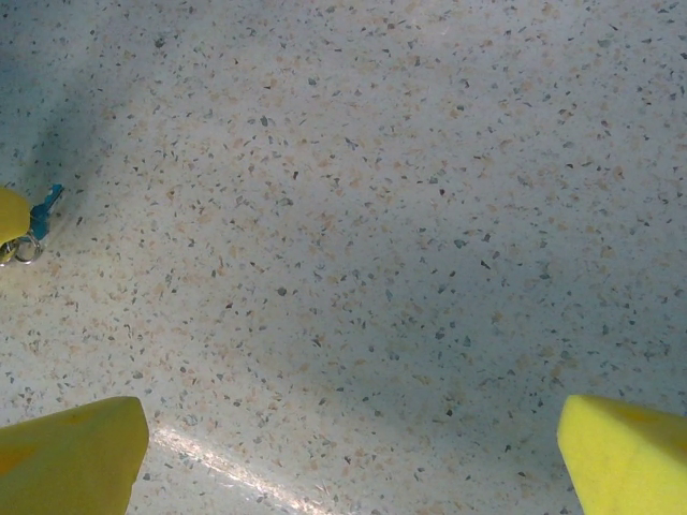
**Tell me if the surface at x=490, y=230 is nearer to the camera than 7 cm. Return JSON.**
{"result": false}

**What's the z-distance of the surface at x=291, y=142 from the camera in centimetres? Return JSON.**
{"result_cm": 17.7}

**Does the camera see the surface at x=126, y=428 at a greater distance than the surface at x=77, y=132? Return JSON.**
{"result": false}

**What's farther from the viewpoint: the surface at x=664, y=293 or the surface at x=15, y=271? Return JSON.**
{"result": "surface at x=15, y=271"}

